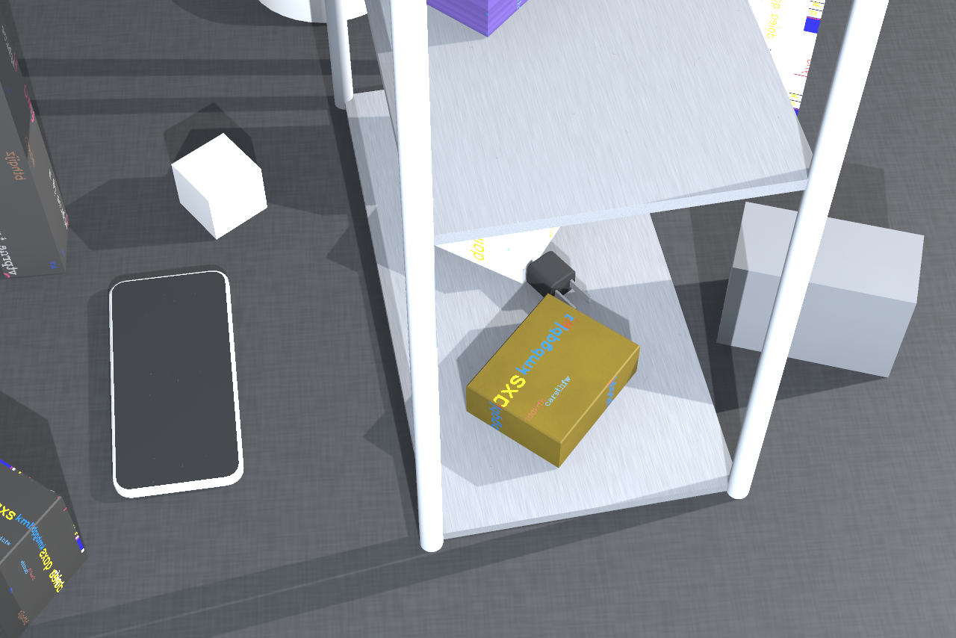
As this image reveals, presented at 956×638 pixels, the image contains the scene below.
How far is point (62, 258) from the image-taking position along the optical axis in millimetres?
1014

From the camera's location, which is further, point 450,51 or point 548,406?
point 548,406

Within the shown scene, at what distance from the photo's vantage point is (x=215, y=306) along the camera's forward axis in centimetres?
99.6

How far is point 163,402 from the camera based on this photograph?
954 millimetres

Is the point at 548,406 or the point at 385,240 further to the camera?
the point at 385,240

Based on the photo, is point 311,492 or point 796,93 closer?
point 311,492

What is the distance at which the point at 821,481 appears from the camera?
3.062ft

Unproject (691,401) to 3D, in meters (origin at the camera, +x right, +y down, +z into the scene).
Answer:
(0.128, 0.050, 0.957)

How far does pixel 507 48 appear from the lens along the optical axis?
29.56 inches

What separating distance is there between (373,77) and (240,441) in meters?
0.310

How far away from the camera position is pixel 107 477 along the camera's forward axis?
0.934 meters

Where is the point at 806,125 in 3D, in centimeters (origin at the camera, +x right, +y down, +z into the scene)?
(22.7, -13.3, 109.8)

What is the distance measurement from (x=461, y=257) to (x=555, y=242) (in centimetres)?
6.2

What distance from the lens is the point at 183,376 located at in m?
0.965

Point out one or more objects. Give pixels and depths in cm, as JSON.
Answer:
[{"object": "plug", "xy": [554, 278], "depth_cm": 98.7}, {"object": "box", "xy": [552, 379], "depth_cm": 93.2}]

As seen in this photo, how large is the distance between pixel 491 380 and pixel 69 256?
0.979 ft

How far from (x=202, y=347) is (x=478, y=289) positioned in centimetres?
17.5

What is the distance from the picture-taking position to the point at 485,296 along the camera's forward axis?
100.2cm
